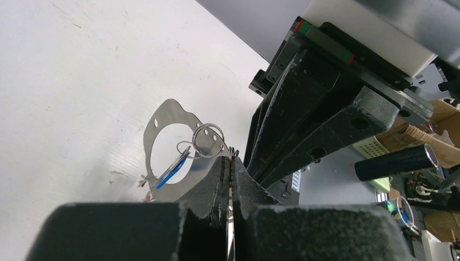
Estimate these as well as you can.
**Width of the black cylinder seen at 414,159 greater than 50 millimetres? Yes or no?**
yes

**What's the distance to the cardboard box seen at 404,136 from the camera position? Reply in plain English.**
Along the camera's viewing axis, the cardboard box seen at 404,136 is 71.3 centimetres out.

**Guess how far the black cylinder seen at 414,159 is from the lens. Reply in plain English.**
The black cylinder seen at 414,159 has a depth from the camera of 66.9 centimetres.

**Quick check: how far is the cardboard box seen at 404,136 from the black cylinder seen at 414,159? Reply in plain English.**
distance from the cardboard box seen at 404,136 to the black cylinder seen at 414,159 is roughly 7.9 centimetres

